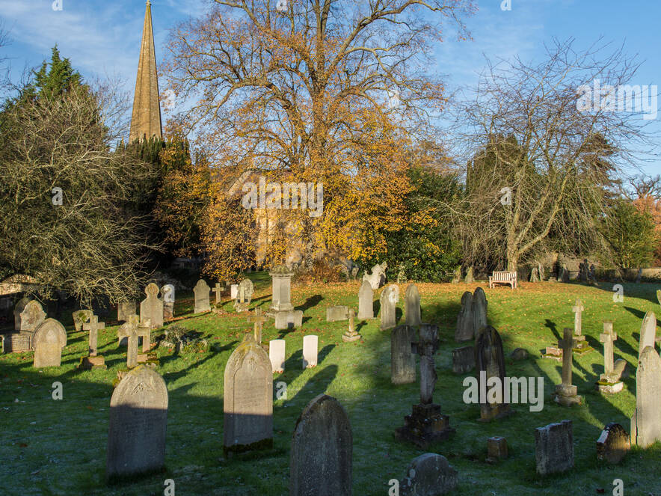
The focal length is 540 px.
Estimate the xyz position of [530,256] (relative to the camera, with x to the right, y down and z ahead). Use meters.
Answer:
(10.67, 0.41, 29.99)

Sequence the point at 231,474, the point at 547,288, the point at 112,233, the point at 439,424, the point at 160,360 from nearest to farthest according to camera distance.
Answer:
the point at 231,474 → the point at 439,424 → the point at 160,360 → the point at 112,233 → the point at 547,288

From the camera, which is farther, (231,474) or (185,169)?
(185,169)

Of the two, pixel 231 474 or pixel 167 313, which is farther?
pixel 167 313

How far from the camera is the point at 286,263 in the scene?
77.3ft

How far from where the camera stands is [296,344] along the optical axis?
14851mm

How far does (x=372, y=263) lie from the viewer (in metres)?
25.6

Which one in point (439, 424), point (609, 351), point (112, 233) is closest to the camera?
point (439, 424)

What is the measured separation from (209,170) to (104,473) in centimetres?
1607

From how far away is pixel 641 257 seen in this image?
39.7 m

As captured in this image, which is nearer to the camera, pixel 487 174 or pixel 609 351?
pixel 609 351

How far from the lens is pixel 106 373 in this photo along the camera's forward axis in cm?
1227

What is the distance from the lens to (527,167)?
2362 centimetres

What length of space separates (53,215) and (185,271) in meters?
12.8

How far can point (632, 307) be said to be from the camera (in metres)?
17.7

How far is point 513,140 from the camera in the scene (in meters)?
24.4

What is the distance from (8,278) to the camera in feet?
60.8

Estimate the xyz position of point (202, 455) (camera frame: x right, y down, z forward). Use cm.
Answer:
(-176, 282, 727)

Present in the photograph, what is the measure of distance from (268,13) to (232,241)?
431 inches

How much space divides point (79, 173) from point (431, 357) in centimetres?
1495

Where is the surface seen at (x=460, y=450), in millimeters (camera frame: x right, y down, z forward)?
(1810, 2859, 7882)

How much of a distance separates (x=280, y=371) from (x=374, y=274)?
1020cm

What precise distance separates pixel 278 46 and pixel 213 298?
12318 mm
